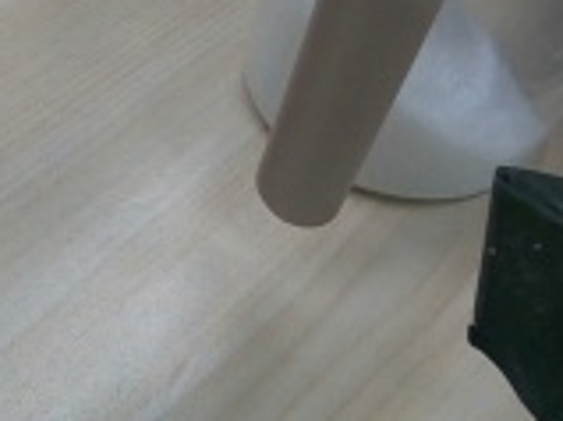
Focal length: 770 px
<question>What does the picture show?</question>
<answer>A blurry close-up shows a brownish-grey rod in front of a pale round object on a light wood-grain surface, with a dark piece at the right edge.</answer>
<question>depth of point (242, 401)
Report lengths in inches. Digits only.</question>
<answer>6.2</answer>
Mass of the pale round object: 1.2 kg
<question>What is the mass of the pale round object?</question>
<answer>The pale round object has a mass of 1.2 kg.</answer>
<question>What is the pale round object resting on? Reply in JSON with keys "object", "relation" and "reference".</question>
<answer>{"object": "pale round object", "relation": "on", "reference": "light wood-grain surface"}</answer>
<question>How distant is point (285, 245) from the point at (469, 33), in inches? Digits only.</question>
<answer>2.4</answer>
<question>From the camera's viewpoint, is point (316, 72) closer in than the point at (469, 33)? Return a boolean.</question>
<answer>true</answer>
